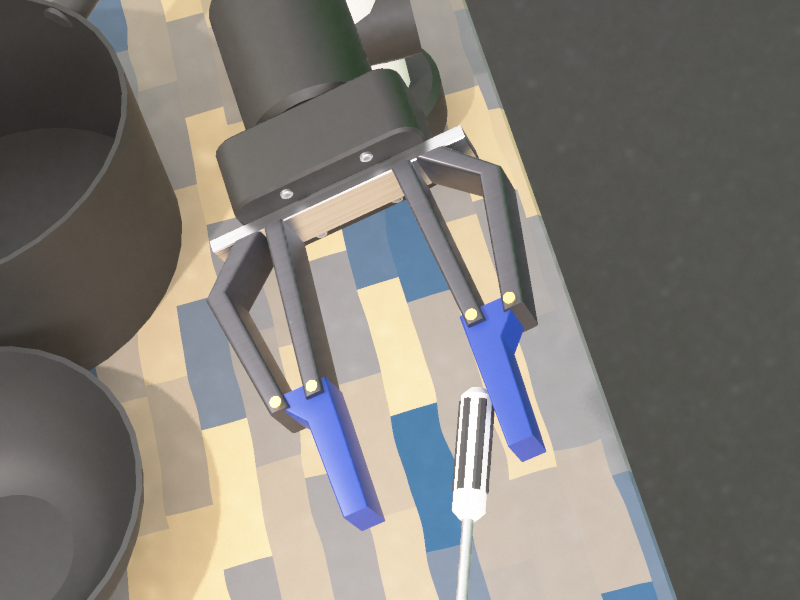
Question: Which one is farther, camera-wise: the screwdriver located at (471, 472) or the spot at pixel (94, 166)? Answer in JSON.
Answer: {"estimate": "spot at pixel (94, 166)"}

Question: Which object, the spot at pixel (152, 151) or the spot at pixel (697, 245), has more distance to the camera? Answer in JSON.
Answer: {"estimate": "spot at pixel (697, 245)"}

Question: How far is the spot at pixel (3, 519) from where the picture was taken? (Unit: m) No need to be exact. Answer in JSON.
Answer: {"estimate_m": 0.90}

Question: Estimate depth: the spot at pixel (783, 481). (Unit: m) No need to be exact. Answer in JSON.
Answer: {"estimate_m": 1.54}

